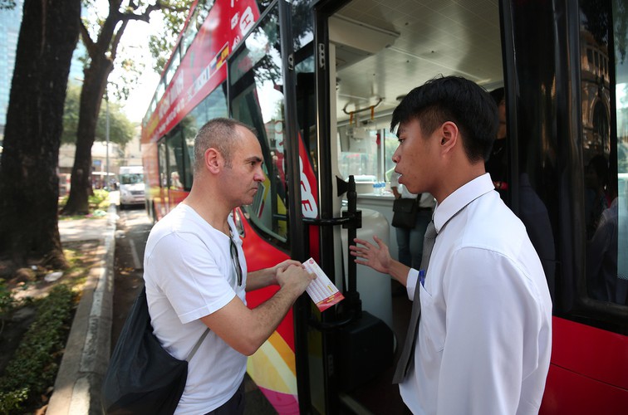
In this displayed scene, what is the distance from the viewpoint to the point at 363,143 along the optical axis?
5.53 meters

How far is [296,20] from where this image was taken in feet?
5.50

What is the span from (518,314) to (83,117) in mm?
13641

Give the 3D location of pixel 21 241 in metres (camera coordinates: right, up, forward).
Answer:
(-4.53, -0.52, 5.22)

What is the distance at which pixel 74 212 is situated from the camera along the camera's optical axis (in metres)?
12.5

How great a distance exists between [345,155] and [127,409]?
4812 millimetres

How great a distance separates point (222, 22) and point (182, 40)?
2.01 meters

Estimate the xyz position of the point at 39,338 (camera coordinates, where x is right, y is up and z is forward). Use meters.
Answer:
(-2.54, -1.21, 3.12)

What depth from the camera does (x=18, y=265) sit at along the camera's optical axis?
5.12 metres

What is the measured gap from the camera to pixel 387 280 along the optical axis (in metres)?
2.40

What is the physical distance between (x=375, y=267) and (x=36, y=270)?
19.4ft

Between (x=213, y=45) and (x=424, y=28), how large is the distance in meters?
1.64

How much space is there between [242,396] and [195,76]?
10.1 feet

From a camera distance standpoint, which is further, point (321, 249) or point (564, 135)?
point (321, 249)

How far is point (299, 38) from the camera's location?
1.66m

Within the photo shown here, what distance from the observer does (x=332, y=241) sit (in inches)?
64.8

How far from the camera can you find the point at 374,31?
7.34ft

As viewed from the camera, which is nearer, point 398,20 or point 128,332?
point 128,332

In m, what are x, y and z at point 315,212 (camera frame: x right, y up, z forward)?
(0.01, -0.03, 1.63)

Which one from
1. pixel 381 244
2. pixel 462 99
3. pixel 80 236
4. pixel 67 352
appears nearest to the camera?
pixel 462 99

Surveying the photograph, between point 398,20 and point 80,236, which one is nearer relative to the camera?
point 398,20

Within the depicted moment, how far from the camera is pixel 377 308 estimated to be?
232 cm

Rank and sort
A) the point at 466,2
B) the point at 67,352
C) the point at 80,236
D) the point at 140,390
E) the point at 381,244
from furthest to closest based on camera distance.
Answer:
the point at 80,236
the point at 67,352
the point at 466,2
the point at 381,244
the point at 140,390
